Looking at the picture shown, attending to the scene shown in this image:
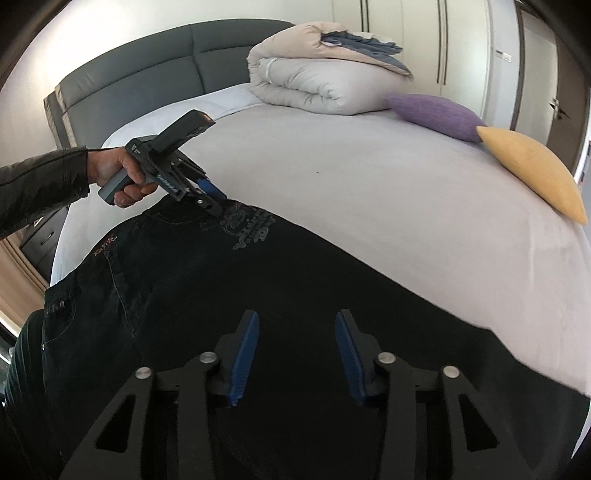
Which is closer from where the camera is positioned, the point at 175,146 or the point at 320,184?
the point at 175,146

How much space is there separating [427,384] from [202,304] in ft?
0.703

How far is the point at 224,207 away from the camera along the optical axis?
13.12 inches

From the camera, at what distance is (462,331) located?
0.562ft

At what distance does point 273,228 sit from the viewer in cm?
29.6

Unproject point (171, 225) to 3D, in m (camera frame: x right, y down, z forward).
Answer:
(-0.192, -0.049, 0.317)

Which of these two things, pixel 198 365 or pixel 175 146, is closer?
pixel 198 365

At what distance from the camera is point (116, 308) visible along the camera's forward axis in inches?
8.66

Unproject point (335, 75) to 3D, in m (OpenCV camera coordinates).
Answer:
(0.158, -0.712, 0.684)

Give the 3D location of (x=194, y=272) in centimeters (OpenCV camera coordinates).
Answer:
(-12.0, 1.9, 25.5)

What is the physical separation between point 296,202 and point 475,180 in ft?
1.467

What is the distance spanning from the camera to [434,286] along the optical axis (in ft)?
0.780

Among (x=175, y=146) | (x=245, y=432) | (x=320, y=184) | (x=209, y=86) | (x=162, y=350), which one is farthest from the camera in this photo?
(x=209, y=86)

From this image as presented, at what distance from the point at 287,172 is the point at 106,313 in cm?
41.0

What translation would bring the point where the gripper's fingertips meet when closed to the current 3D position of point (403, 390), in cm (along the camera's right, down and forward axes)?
(3.5, 0.7, -6.9)

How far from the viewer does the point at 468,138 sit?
602mm

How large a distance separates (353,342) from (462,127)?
0.939m

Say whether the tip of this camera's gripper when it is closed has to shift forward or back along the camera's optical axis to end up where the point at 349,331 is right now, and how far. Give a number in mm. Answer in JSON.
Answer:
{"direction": "back", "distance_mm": 29}

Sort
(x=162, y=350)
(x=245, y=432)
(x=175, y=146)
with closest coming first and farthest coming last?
1. (x=245, y=432)
2. (x=162, y=350)
3. (x=175, y=146)

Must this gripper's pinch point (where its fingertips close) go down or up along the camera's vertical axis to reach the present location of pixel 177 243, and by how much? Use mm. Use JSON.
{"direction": "up", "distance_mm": 56}

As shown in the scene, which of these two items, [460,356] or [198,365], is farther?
[460,356]

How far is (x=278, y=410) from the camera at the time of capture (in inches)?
5.73

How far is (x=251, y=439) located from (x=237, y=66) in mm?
1877

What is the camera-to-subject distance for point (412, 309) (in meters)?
0.198

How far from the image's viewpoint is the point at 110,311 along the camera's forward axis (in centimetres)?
21.7

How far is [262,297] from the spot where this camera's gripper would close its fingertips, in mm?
103

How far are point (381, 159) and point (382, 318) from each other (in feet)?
1.363
